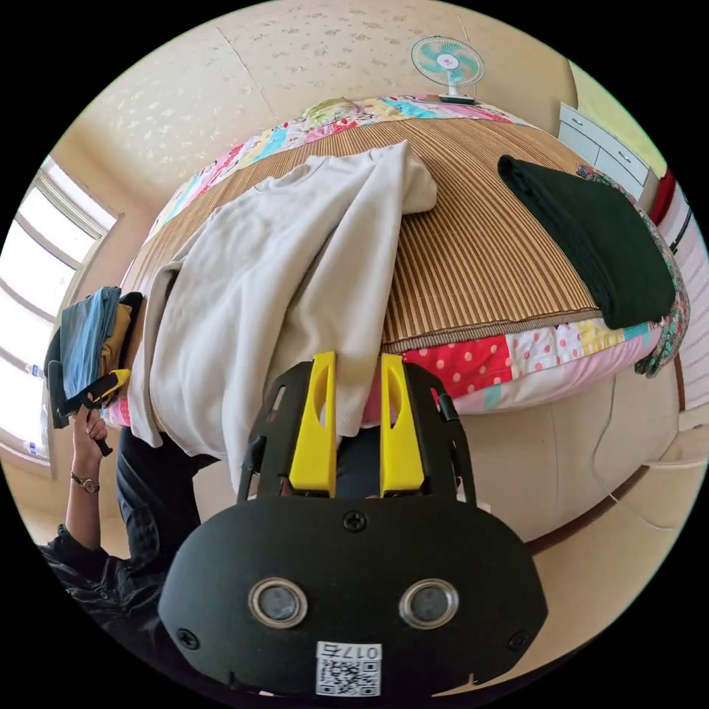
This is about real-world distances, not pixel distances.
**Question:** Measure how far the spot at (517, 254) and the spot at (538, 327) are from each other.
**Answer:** about 0.103 metres

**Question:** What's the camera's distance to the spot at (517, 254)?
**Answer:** about 0.188 metres

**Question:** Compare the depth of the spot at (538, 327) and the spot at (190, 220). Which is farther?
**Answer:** the spot at (190, 220)

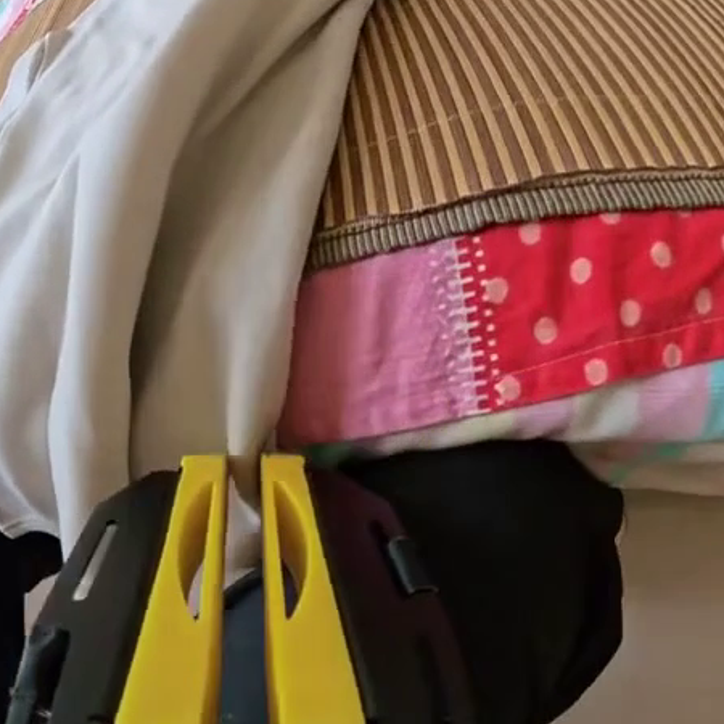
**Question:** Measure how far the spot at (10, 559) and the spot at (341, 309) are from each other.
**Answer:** about 0.538 metres

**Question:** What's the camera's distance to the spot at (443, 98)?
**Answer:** about 0.167 metres

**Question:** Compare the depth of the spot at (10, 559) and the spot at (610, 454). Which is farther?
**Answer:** the spot at (10, 559)

